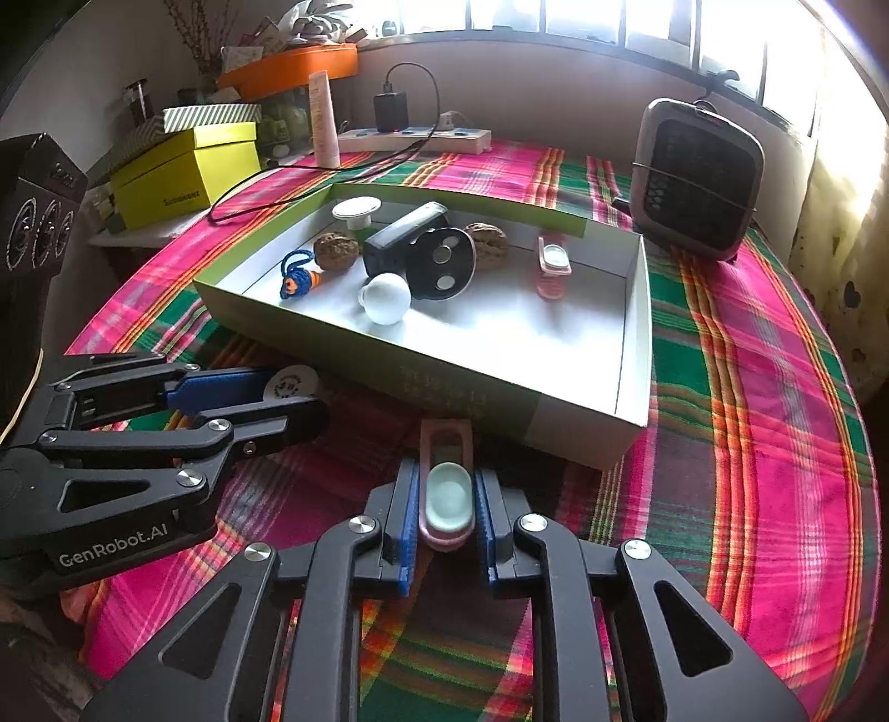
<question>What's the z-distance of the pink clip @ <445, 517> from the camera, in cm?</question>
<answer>9.5 cm</answer>
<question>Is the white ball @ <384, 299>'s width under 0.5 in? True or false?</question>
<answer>False</answer>
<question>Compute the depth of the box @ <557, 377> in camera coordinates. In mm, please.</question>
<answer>151 mm</answer>
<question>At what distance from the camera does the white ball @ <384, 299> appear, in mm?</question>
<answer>163 mm</answer>
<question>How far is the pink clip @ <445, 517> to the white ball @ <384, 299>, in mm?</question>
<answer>108 mm</answer>
